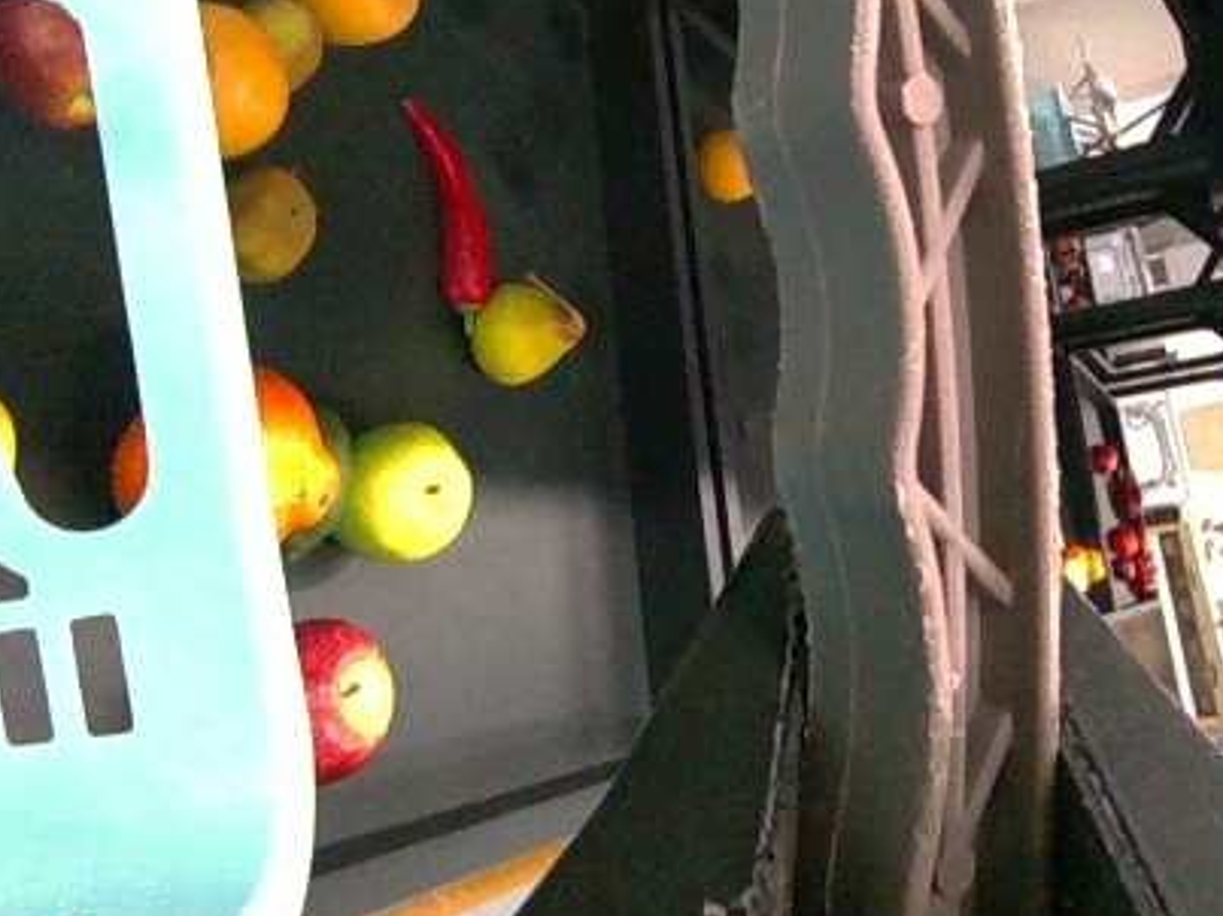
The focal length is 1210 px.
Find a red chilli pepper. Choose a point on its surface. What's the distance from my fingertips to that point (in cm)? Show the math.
Where the fingertips would meet: pixel (881, 544), depth ≈ 10.2 cm
Red chilli pepper: pixel (462, 229), depth ≈ 83.7 cm
Ahead = object depth - fingertip depth = 83.7 - 10.2 = 73.5 cm
Right of the fingertips ≈ -22.5 cm
Down from the fingertips ≈ -6.3 cm
Distance = sqrt(ahead^2 + right^2 + down^2) = sqrt(73.5^2 + (-22.5)^2 + (-6.3)^2) = 77.1 cm
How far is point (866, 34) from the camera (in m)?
0.071
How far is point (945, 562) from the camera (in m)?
0.071
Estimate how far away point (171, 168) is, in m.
0.236
